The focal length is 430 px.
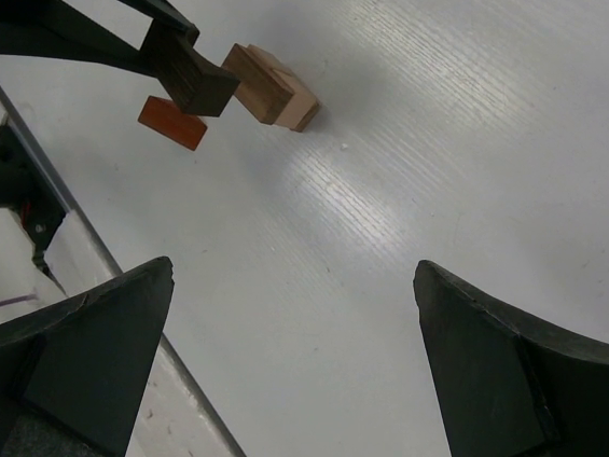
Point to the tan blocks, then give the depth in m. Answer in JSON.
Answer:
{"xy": [272, 87], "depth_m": 0.292}

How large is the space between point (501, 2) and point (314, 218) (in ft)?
0.659

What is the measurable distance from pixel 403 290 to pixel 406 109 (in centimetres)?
13.2

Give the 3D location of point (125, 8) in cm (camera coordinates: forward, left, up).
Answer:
(46.1, 19.9, 24.5)

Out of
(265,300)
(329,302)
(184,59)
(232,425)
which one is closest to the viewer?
(184,59)

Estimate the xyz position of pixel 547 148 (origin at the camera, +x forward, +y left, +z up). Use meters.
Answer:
(0.259, -0.151, 0.050)

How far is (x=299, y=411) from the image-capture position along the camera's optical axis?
369 mm

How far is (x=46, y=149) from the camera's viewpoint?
1.839ft

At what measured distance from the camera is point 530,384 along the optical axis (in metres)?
0.072

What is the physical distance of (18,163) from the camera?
0.571m

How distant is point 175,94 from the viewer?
0.812 ft

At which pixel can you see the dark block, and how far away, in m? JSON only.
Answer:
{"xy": [199, 80], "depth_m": 0.236}

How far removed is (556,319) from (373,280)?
0.123m

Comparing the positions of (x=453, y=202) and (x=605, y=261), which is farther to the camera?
(x=453, y=202)

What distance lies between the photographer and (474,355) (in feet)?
0.315

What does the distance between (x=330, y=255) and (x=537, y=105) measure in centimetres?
18.1

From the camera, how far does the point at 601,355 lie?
6.9cm

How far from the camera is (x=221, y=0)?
38.8cm

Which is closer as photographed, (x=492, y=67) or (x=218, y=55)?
(x=492, y=67)
